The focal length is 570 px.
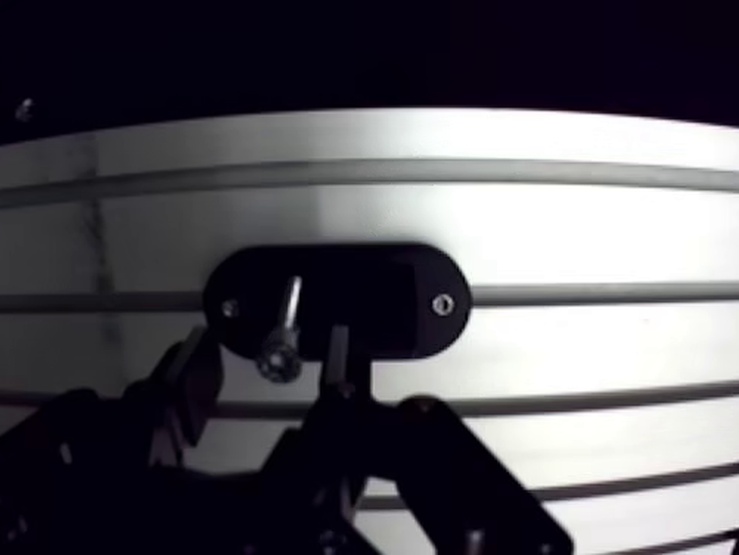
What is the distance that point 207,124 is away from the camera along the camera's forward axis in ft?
0.683

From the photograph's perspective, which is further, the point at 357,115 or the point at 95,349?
the point at 95,349

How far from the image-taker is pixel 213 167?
0.214m

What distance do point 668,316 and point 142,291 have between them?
22.9 centimetres

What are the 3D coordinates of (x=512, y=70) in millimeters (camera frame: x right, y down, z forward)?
(55, -80, 203)

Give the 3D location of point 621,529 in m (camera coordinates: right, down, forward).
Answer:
(0.132, 0.131, 0.253)

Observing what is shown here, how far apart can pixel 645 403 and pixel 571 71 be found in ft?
0.499

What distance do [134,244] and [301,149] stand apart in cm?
8.0

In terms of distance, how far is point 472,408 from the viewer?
0.242 metres

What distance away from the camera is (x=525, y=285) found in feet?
0.747

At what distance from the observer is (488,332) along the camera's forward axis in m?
0.227

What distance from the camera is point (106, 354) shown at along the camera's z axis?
0.233m

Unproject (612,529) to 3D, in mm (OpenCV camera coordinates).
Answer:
(126, 130, 253)

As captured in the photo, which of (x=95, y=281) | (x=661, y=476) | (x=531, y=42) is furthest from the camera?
(x=661, y=476)

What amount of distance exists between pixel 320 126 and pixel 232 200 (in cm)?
4.5

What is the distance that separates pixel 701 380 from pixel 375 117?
19.0 centimetres

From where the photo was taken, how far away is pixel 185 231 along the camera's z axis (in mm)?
219

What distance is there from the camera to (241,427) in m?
0.240

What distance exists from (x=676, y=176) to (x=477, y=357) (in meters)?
0.117

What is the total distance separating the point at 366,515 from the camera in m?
0.250

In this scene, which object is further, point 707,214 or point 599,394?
point 599,394

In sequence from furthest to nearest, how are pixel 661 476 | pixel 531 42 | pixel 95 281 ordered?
1. pixel 661 476
2. pixel 95 281
3. pixel 531 42
